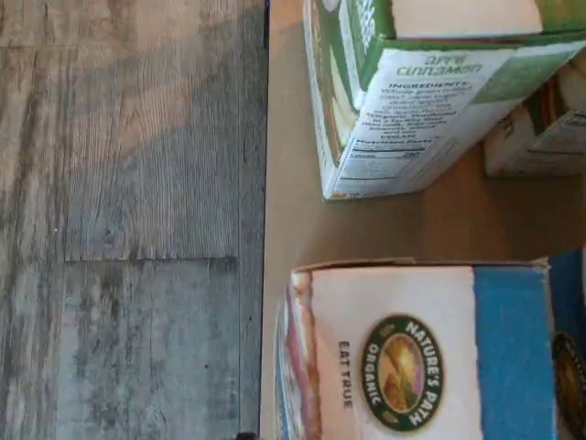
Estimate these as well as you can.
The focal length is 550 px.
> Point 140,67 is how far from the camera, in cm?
45.1
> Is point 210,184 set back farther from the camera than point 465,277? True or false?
true
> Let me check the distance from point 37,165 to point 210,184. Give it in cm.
13.7
